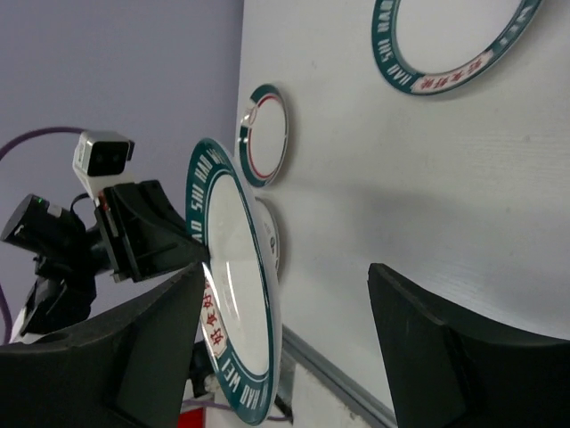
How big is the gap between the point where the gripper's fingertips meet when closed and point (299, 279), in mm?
462

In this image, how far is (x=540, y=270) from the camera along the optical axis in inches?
11.59

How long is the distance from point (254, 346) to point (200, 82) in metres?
0.725

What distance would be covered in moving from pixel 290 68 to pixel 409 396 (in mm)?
614

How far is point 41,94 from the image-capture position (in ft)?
2.184

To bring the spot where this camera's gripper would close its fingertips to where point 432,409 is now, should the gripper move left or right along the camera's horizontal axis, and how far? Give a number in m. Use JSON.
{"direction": "right", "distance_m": 0.037}

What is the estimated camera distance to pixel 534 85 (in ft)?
0.975

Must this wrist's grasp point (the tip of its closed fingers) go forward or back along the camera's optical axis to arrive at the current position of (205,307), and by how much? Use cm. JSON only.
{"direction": "forward", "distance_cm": 17.6}

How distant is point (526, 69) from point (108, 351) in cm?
37.1

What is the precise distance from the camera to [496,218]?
0.325 meters

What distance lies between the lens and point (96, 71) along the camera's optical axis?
706 mm

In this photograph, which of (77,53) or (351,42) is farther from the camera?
(77,53)

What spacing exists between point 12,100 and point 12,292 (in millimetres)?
369

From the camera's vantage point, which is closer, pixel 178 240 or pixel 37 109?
pixel 178 240

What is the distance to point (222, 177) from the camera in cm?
25.7

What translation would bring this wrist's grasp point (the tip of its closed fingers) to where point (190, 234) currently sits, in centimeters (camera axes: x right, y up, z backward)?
(-9.3, 0.6, -18.8)

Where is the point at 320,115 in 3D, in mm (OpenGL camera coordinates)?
(49, 160, -553)

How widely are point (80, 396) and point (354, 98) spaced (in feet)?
1.589

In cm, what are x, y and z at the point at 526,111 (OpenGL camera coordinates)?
(20.8, 9.1, -30.3)

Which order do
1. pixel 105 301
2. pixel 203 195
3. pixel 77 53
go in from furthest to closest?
pixel 105 301, pixel 77 53, pixel 203 195

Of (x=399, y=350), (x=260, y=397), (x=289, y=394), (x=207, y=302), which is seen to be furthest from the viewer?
(x=289, y=394)

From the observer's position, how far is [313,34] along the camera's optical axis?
568 mm

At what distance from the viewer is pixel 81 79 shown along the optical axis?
0.695 meters

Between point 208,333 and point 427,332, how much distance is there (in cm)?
26.8

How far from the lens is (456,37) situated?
1.165ft

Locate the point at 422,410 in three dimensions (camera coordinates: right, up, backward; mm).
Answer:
(35, -51, -91)
